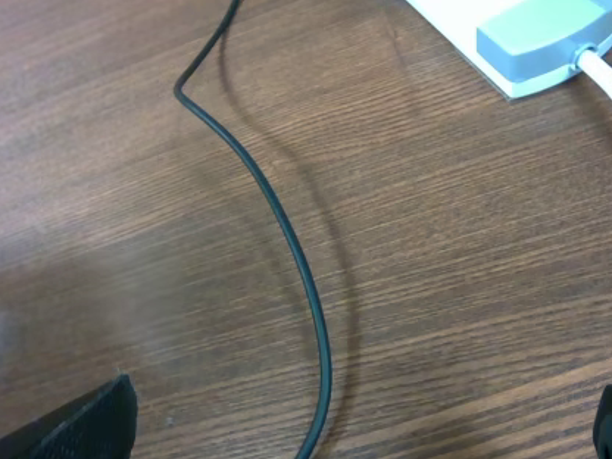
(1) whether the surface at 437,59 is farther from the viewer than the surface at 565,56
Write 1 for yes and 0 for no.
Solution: 1
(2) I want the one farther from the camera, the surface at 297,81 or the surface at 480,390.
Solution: the surface at 297,81
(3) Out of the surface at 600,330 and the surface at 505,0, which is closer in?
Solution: the surface at 600,330
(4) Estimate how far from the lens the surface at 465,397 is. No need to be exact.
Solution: 0.15 m
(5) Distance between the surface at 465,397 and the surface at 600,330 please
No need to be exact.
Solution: 0.05 m
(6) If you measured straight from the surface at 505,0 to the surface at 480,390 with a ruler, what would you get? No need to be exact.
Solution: 0.17 m
